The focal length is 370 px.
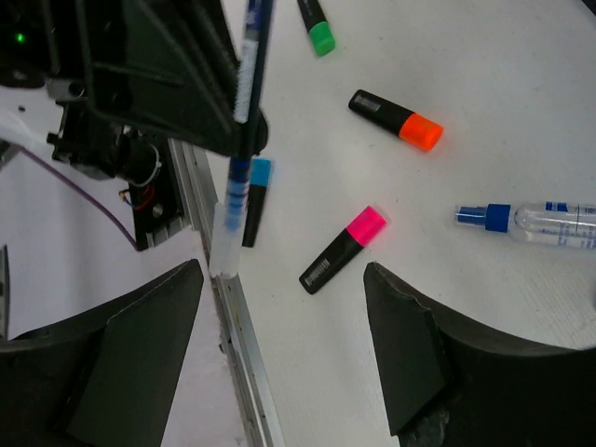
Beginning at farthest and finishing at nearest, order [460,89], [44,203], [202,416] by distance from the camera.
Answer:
[44,203], [202,416], [460,89]

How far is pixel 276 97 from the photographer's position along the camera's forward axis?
18.08 inches

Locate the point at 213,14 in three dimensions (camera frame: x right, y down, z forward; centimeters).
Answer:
(-3.7, -9.4, 15.8)

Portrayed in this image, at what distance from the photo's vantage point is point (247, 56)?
129 millimetres

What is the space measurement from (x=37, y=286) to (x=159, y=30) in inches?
27.60

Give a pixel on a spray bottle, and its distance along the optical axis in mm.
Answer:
(549, 223), 261 mm

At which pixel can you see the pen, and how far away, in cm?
(243, 93), 13.7 cm

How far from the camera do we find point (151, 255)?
518 mm

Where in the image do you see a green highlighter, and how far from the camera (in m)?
[317, 28], 0.424 m

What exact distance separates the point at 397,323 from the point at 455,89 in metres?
0.316

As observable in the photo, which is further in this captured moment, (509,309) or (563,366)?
(509,309)

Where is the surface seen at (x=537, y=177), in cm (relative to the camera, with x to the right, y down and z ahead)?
(19.6, -4.2, 29.6)

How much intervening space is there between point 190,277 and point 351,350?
248 millimetres

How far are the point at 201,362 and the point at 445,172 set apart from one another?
0.338 meters

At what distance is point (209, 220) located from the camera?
1.564 feet

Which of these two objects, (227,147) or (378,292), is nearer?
(378,292)

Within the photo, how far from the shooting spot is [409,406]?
0.298ft

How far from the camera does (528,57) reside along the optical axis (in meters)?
0.318

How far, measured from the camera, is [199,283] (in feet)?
0.488

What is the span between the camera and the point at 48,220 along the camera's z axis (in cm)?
69.6
